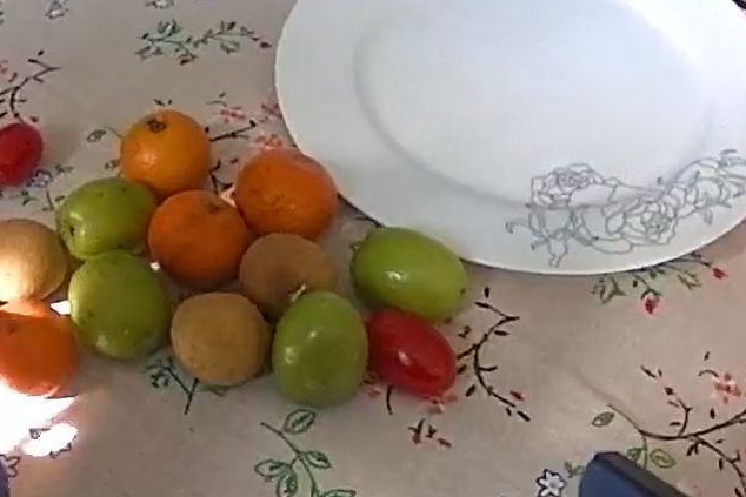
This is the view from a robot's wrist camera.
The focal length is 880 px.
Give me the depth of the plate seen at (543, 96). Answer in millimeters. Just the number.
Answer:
336
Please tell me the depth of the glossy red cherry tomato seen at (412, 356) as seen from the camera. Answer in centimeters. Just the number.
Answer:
25.4
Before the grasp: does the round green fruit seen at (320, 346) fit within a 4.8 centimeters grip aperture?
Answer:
yes
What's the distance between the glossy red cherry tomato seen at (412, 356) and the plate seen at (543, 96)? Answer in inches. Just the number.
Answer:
5.5
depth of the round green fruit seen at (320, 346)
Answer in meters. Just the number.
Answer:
0.242
